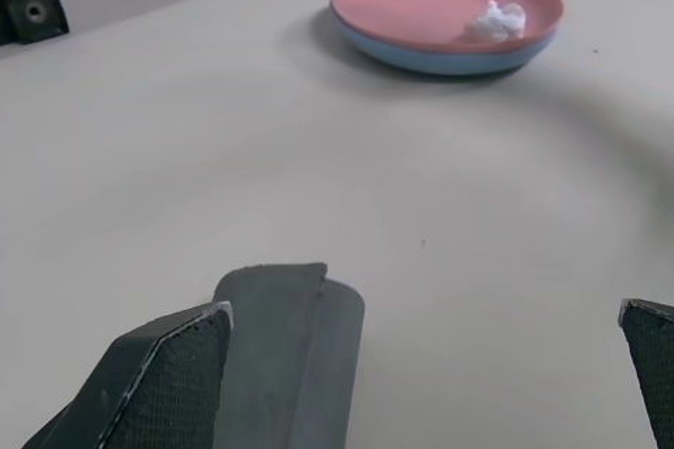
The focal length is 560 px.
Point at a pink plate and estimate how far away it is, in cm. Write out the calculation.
Pixel: (415, 3)
Edges: (332, 6), (562, 6)
Size in pixels = 562 - 332 = 230 px
Real size ≈ 19.3 cm
Depth = focal length · real size / size in pixels = 560 · 19.3 / 230 = 47.0 cm
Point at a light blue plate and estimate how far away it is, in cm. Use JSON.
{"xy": [415, 60], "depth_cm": 41.5}
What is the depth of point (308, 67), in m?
0.438
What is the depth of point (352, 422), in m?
0.220
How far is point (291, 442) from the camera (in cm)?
17.4
